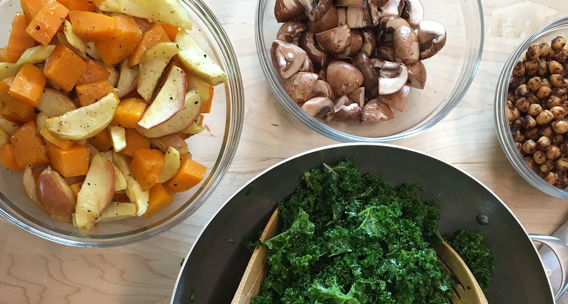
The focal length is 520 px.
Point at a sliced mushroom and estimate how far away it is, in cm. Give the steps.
Position in the image: (430, 38)
Opposite edges: (428, 58), (433, 20)
Apparent span = √((433 − 428)² + (58 − 20)²) = 38 px
Physical span ≈ 3.4 cm
Distance = focal length × physical span ÷ apparent span = 520 × 3.4 ÷ 38 = 46.5 cm
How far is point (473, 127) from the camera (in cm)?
51.5
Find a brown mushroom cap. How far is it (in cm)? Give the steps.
Position in the image: (405, 45)
Opposite edges: (401, 25), (409, 63)
Apparent span = √((409 − 401)² + (63 − 25)²) = 39 px
Physical span ≈ 3.4 cm
Distance = focal length × physical span ÷ apparent span = 520 × 3.4 ÷ 39 = 45.3 cm
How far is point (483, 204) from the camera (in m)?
0.47
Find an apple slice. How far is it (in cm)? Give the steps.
Position in the image: (94, 193)
Opposite edges: (82, 232), (106, 159)
Apparent span = √((106 − 82)² + (232 − 159)²) = 77 px
Physical span ≈ 5.8 cm
Distance = focal length × physical span ÷ apparent span = 520 × 5.8 ÷ 77 = 39.2 cm
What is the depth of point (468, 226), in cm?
48.3
